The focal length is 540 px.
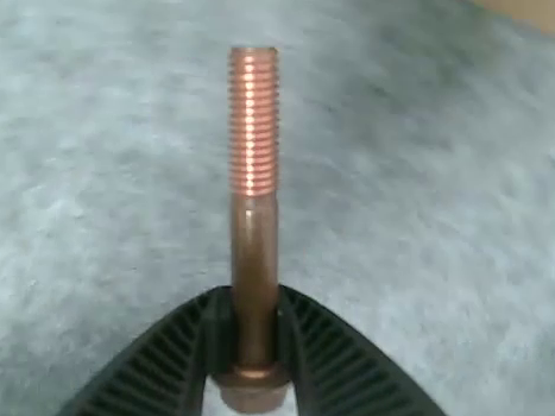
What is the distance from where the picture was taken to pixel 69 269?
0.766 ft

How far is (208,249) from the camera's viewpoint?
0.24 m

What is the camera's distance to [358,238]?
255 millimetres

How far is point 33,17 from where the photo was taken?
20.6 centimetres

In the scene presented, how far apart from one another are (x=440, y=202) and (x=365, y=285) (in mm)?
54

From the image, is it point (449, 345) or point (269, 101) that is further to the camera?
point (449, 345)

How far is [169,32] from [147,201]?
70mm

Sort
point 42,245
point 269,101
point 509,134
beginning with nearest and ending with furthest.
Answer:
1. point 269,101
2. point 42,245
3. point 509,134

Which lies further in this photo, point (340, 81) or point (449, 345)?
point (449, 345)

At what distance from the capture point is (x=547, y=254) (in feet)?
0.91

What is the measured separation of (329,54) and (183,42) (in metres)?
0.06

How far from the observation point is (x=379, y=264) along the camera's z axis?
0.855 feet

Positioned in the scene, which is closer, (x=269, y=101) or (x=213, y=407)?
(x=269, y=101)

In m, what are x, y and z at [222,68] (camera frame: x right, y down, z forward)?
(-0.023, -0.058, 0.224)

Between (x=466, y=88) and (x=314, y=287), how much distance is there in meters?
0.12

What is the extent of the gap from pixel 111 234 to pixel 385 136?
130mm

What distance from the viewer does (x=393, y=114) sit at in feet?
0.80

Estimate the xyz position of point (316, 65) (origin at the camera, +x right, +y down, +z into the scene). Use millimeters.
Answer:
(17, -61, 231)

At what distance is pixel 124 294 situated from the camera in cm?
24.1

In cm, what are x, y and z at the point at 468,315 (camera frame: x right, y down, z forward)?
(9.9, 5.6, 27.8)

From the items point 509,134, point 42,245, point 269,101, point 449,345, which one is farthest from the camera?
point 449,345

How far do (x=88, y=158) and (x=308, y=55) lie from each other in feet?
0.34

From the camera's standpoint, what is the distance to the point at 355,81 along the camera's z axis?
23.6 centimetres
